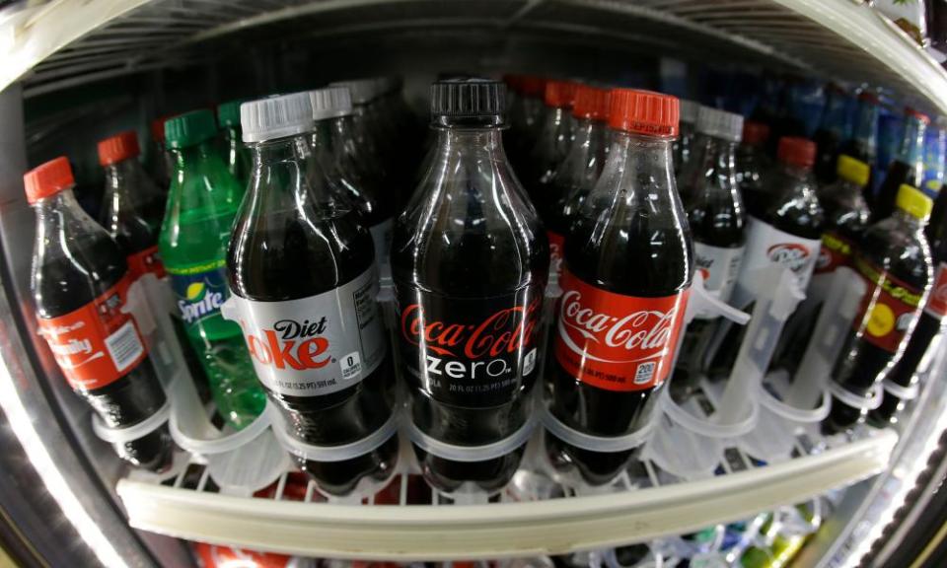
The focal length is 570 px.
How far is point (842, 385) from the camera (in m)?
0.377
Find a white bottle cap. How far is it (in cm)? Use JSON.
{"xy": [276, 117], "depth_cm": 25.2}
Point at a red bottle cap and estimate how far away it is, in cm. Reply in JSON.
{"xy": [644, 112], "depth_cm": 25.7}
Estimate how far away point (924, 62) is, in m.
0.252
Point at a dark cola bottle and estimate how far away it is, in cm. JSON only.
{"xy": [469, 292], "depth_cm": 26.4}
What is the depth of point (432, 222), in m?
0.280
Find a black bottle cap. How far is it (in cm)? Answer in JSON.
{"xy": [468, 102], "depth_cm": 24.5}
